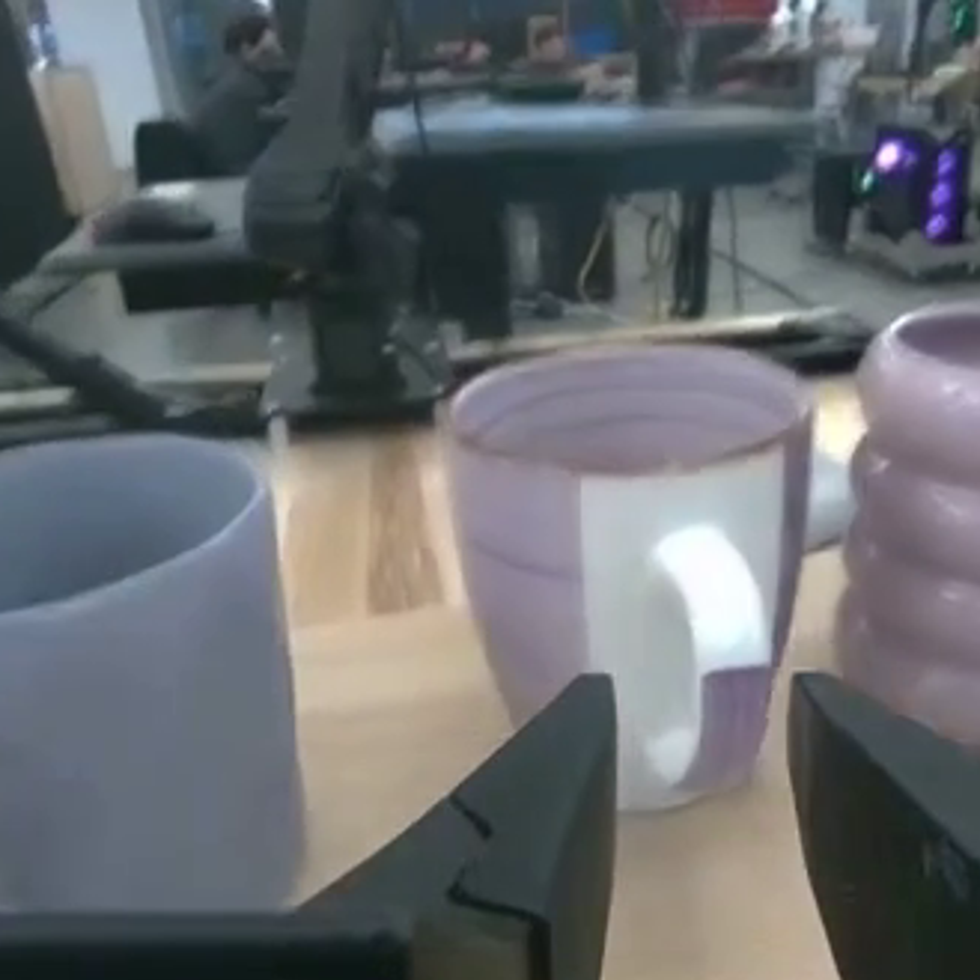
(1) Tap the smooth mug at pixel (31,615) on its left side, camera view. Does the smooth mug end up closer or farther, relative to the cup?
A. farther
B. closer
Solution: B. closer
(2) If a bug swapped left and right in a detector, which object would it wrongly call the left one, the cup or the smooth mug?
A. the smooth mug
B. the cup
Solution: B. the cup
